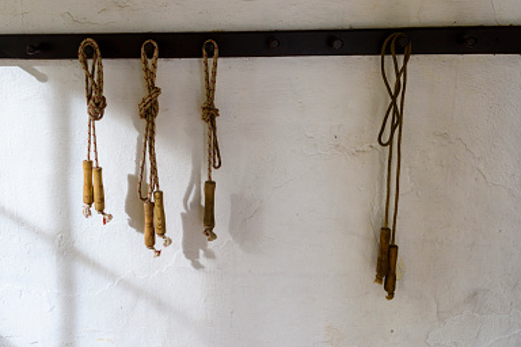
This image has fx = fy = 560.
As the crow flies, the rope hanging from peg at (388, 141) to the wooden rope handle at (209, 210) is 0.4m.
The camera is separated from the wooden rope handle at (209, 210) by 1.2m.
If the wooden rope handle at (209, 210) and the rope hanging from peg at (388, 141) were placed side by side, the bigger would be the rope hanging from peg.
